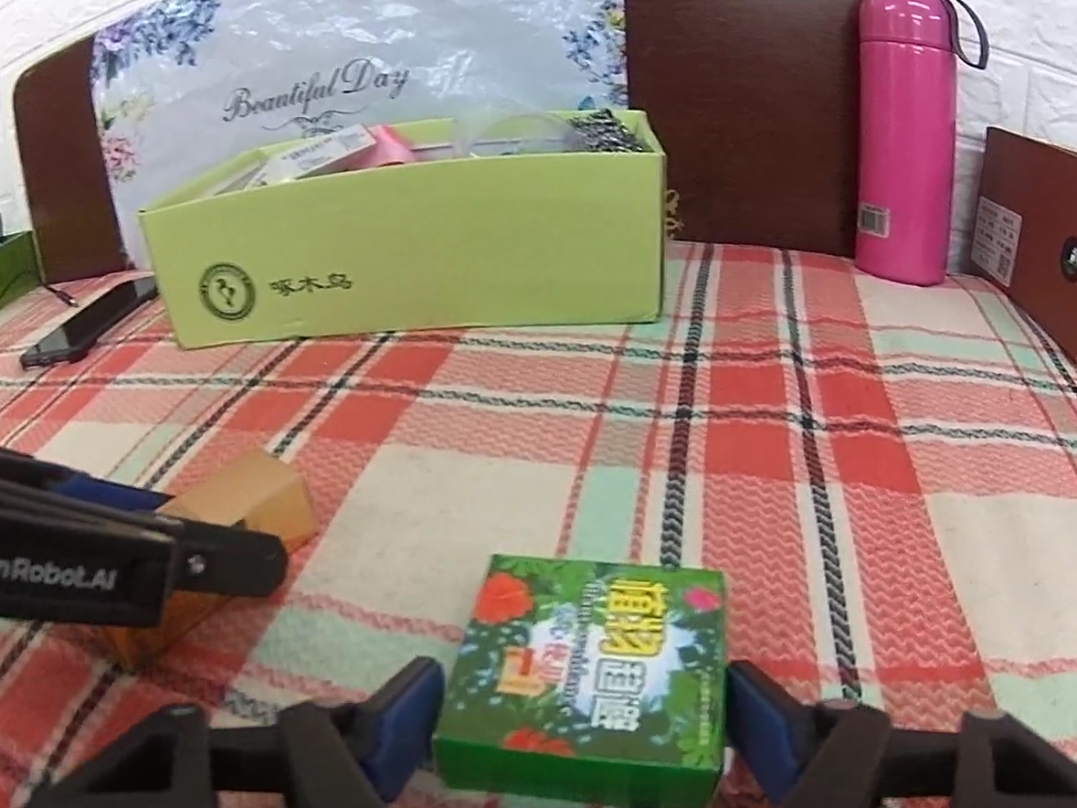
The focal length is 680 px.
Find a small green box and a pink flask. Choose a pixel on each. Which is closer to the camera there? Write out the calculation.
Small green box: at (586, 686), depth ≈ 12.9 cm
Pink flask: at (910, 26), depth ≈ 29.2 cm
Depths: 12.9 < 29.2
Answer: small green box
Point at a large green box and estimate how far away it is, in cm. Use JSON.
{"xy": [530, 237], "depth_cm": 30.2}
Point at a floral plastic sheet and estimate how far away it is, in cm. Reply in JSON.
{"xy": [494, 14], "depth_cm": 37.4}
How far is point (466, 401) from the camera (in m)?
0.280
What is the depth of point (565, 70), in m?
0.394
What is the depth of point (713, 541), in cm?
20.8
